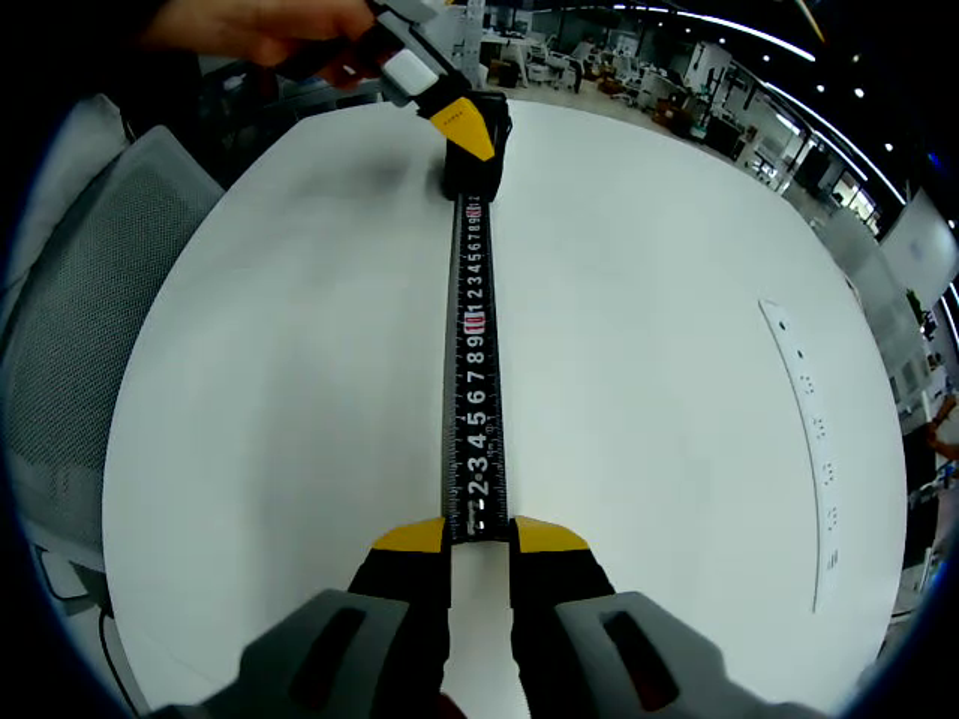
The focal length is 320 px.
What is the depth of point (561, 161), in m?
0.282
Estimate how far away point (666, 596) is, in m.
0.113
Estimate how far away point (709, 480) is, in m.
0.143
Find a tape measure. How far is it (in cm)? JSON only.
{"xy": [474, 468], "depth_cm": 12.1}
